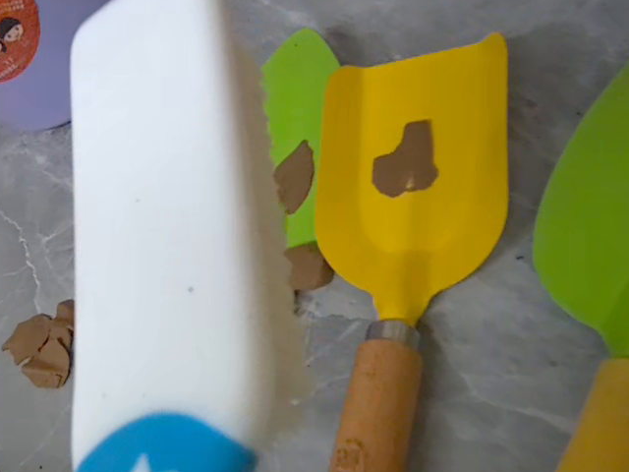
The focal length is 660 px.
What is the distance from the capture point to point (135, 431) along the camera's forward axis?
0.294 feet

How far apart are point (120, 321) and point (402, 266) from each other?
17.4cm

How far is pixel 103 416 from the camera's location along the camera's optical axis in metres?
0.093

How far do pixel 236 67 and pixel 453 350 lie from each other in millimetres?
155

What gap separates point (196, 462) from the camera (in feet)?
0.279

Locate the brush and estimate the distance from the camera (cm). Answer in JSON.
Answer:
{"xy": [166, 192], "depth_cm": 10.9}

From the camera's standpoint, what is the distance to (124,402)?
0.093 meters

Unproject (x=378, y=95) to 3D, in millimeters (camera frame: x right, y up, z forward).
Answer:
(21, 49, 284)

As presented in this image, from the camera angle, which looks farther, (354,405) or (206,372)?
(354,405)

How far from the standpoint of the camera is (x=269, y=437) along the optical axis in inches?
3.61

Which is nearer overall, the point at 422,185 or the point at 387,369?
the point at 387,369

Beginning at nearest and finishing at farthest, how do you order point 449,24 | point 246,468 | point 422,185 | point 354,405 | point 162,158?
point 246,468, point 162,158, point 354,405, point 422,185, point 449,24

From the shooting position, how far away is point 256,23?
358 millimetres

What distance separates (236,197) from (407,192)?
17.4 cm

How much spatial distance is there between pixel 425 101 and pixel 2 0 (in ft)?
0.648

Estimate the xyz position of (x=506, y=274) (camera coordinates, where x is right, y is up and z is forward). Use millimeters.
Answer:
(61, -14, 254)

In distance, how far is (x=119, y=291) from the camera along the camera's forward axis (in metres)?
0.103

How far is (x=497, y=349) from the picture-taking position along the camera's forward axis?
243 millimetres
